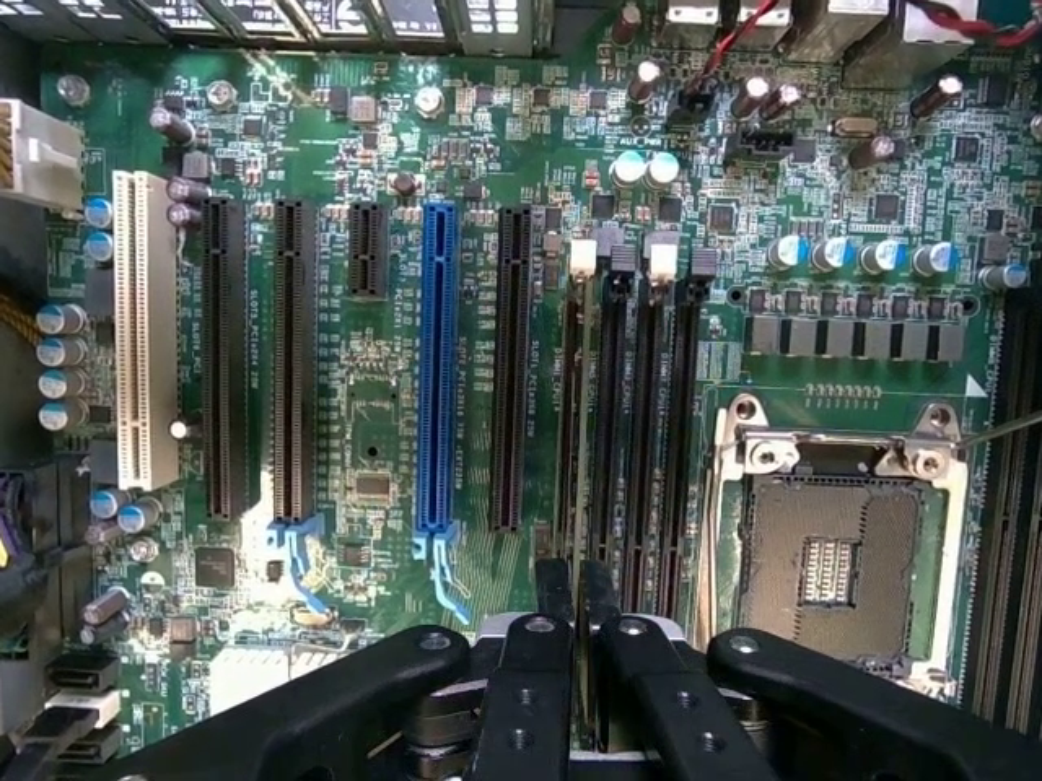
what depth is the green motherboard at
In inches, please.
7.0 inches.
